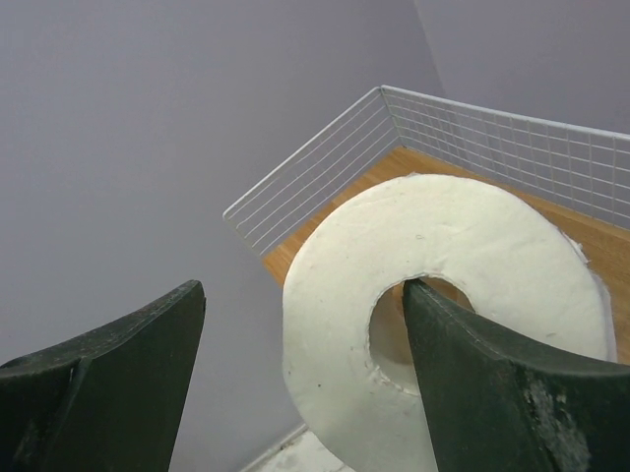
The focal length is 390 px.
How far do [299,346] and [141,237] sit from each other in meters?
0.374

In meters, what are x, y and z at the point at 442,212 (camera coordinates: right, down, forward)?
(0.042, -0.008, 0.129)

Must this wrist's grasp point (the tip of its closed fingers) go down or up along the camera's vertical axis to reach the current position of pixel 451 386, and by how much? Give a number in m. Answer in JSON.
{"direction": "down", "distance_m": 0.017}

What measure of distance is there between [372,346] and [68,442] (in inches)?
3.82

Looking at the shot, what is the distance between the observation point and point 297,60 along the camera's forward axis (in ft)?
1.391

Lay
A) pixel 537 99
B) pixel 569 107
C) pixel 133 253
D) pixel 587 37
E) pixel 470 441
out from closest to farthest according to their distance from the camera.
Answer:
pixel 470 441 → pixel 587 37 → pixel 569 107 → pixel 537 99 → pixel 133 253

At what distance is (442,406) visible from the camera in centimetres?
10.3

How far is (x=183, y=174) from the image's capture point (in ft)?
1.433

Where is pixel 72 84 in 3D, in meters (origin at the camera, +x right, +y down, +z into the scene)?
(-0.231, -0.145, 0.359)

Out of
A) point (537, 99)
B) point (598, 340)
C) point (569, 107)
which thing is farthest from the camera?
point (537, 99)

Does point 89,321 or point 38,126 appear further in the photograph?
point 89,321

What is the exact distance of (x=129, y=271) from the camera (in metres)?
0.469

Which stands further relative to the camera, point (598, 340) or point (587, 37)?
point (587, 37)

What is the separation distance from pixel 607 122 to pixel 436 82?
218 mm

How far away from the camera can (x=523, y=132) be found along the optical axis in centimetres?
26.9

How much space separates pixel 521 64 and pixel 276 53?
0.248 metres

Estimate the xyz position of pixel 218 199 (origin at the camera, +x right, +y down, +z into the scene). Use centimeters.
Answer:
(-12.0, -4.7, 46.5)

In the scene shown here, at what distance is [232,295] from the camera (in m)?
0.540

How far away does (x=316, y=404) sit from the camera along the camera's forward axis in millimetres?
145

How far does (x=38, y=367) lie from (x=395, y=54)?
485 millimetres

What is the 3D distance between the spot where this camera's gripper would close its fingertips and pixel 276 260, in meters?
0.237

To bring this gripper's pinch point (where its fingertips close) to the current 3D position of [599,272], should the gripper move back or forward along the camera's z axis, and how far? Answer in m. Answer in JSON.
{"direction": "forward", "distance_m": 0.086}

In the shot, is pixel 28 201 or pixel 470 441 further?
pixel 28 201

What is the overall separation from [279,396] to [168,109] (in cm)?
50.1

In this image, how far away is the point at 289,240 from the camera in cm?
39.5

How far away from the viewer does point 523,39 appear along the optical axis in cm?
35.4

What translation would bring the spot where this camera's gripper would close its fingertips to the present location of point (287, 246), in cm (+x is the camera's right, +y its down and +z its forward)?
(-2.4, -1.1, 24.0)
